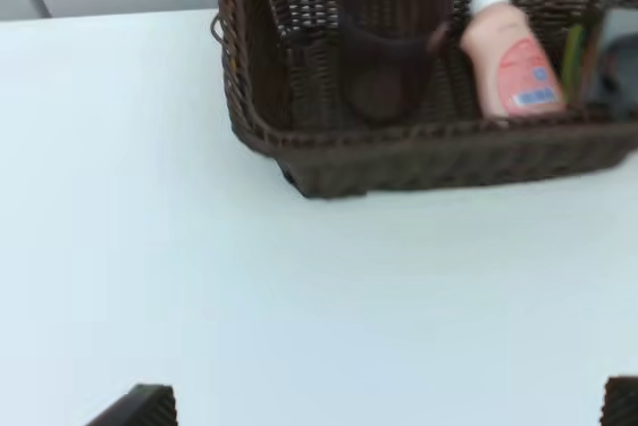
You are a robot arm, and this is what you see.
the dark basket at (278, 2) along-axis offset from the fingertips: 17.1 in
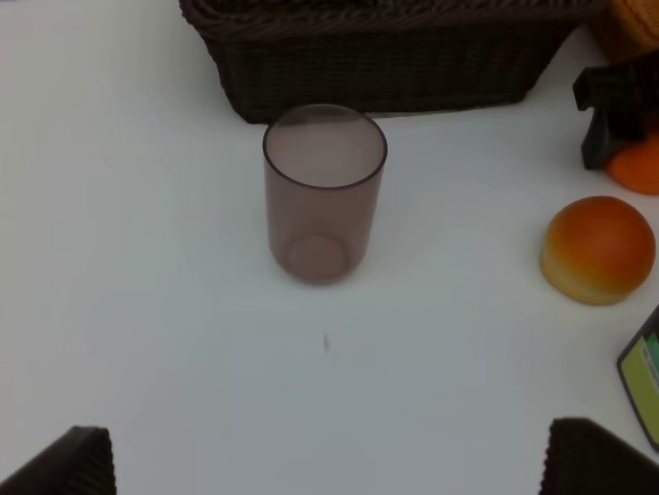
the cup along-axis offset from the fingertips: 11.5 in
